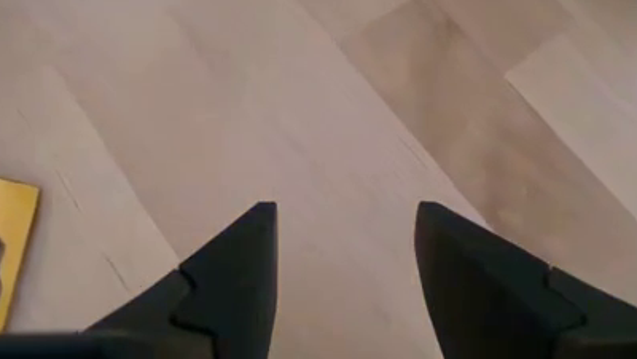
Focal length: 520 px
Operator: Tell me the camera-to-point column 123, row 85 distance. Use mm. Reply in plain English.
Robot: Estimated at 185 millimetres.
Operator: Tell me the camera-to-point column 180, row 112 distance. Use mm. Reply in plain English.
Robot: Estimated at 185 millimetres.
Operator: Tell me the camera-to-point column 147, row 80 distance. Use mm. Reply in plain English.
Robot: Estimated at 187 millimetres.
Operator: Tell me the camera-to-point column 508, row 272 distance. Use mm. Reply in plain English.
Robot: Estimated at 77 millimetres.
